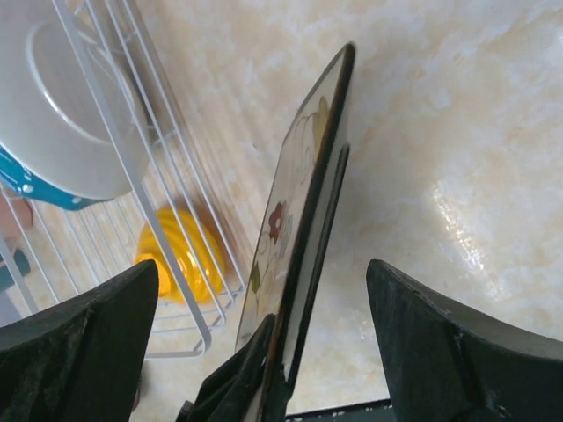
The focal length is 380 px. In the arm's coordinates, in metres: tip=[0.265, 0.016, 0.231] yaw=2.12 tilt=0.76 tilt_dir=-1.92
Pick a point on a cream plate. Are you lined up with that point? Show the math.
Cream plate: at (10, 52)
Where the gripper would land, going straight down: (393, 173)
Error right in the image ≈ -0.246 m
Error up in the image ≈ 0.093 m
Image right, in the arm's axes = (cos(yaw), sin(yaw)) = (cos(2.12), sin(2.12)) = (-0.522, 0.853)
Image up, in the arm's axes = (-sin(yaw), cos(yaw)) = (-0.853, -0.522)
Move = error right × image right + error up × image up = -0.246 × (-0.522, 0.853) + 0.093 × (-0.853, -0.522) = (0.049, -0.258) m
Target = tip + move = (0.265, 0.016) + (0.049, -0.258) = (0.314, -0.242) m
Length of the move = √(0.049² + (-0.258)²) = 0.263 m
Lined up (within 0.02 m)? 0.263 ≥ 0.02, so no
